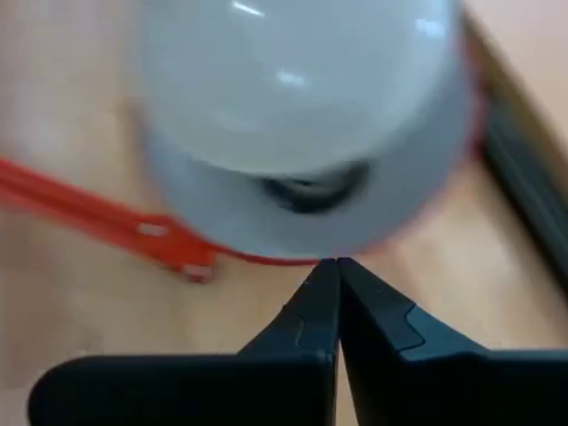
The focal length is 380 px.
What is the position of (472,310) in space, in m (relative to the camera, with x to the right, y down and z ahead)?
(0.125, 0.065, 0.243)

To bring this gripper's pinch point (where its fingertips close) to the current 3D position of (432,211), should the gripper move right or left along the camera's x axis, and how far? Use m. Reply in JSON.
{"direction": "right", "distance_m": 0.091}

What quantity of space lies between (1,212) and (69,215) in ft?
0.119

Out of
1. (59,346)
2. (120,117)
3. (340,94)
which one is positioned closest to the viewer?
(340,94)

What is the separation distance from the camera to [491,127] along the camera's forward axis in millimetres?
306

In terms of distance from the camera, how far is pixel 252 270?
0.234 meters

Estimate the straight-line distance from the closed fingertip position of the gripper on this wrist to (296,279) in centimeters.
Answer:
12.9

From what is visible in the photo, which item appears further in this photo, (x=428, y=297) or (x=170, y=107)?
(x=428, y=297)

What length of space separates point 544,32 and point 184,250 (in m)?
0.433

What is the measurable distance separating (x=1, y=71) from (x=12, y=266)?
14.2 centimetres

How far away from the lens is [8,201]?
0.754ft

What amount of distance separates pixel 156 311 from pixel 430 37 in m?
0.187

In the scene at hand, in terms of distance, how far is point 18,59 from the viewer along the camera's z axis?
276 mm

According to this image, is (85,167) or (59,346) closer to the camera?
(59,346)

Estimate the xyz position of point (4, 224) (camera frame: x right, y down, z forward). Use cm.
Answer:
(-15.6, 0.6, 22.5)

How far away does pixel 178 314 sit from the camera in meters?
0.216

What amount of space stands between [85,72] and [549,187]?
376 mm

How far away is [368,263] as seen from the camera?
0.247m

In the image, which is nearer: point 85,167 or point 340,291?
point 340,291

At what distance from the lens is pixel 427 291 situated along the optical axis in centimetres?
24.4

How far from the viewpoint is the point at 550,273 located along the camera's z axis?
0.259 meters

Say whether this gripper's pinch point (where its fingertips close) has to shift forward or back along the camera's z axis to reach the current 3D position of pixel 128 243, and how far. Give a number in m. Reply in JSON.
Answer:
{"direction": "forward", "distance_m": 0.117}

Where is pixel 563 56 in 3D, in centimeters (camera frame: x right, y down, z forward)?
(29.2, -16.4, 37.5)

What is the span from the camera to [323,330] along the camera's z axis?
0.213 ft

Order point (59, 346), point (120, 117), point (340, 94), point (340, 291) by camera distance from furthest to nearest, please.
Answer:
point (120, 117), point (59, 346), point (340, 94), point (340, 291)

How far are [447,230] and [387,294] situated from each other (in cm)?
21.2

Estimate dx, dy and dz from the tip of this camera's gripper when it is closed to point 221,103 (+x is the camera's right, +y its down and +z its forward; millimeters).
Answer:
(-37, -51, 6)
